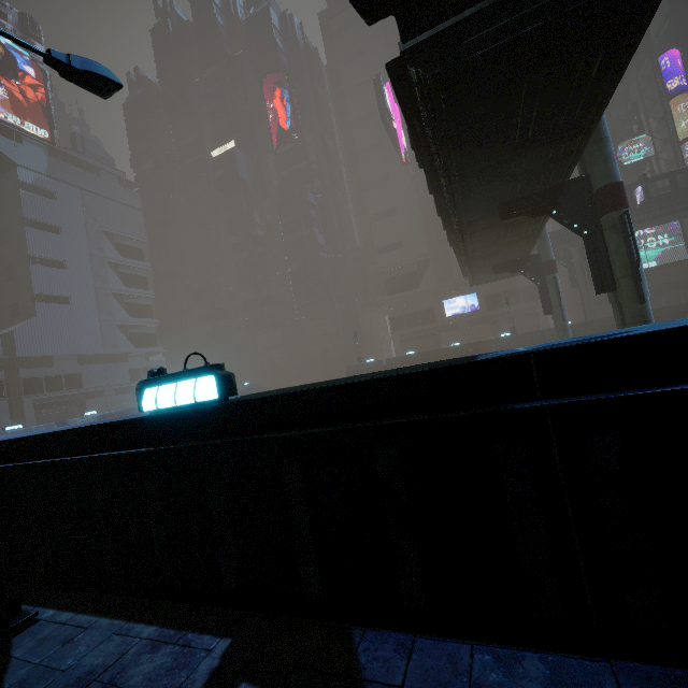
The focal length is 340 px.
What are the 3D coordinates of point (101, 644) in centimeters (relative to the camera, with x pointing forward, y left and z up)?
(324, 228, -283)

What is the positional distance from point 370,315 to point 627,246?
202 feet

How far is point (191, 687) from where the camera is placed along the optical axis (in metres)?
2.57

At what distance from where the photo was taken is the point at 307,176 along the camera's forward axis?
217 feet

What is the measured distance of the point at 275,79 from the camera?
67.9 metres

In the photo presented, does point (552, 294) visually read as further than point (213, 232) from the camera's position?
No

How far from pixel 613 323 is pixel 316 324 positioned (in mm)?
44771

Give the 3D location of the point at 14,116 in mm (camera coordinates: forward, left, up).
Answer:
(54562, 52261, 36062)

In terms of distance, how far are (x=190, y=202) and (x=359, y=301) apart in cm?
4550

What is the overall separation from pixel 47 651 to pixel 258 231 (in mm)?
71321

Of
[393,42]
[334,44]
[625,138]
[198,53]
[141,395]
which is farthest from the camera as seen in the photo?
[198,53]

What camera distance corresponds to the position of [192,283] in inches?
3083

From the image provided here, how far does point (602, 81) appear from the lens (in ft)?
28.9

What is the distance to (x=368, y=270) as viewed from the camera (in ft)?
215

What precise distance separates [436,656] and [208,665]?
1.81m

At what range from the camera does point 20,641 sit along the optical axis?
11.5 ft

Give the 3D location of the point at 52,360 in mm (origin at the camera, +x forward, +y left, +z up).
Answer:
(53094, 45047, -2572)

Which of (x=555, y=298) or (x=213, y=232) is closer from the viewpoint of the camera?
(x=555, y=298)

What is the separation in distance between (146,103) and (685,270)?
106m

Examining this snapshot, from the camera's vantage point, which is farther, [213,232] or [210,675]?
[213,232]

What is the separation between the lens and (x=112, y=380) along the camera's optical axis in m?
60.6

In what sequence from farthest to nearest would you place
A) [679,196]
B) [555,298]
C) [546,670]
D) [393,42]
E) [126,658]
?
1. [393,42]
2. [679,196]
3. [555,298]
4. [126,658]
5. [546,670]

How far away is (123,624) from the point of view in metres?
3.48
